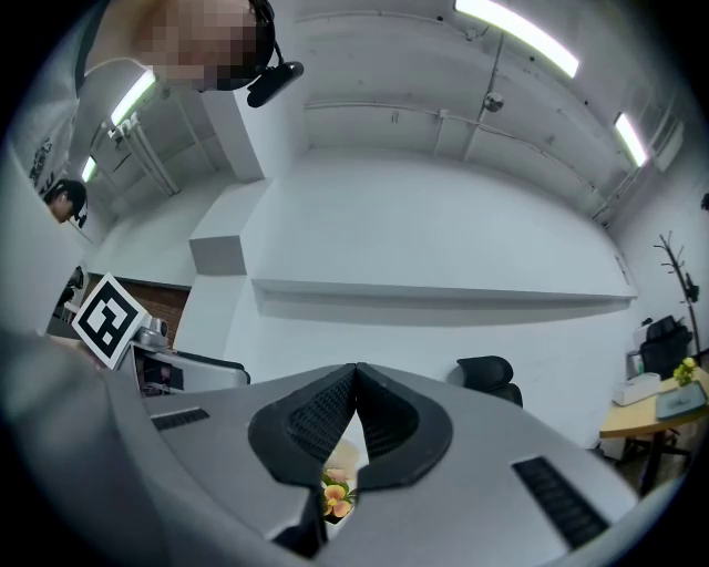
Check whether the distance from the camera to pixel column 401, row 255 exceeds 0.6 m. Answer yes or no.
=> Yes.
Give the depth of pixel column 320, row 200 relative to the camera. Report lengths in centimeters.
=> 104.8 cm.
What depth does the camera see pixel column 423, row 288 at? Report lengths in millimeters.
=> 765 mm.
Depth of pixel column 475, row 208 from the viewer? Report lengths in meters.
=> 1.032 m.
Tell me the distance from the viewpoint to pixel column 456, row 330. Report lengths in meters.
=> 0.804 m.
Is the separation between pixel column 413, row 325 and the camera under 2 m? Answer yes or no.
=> Yes.
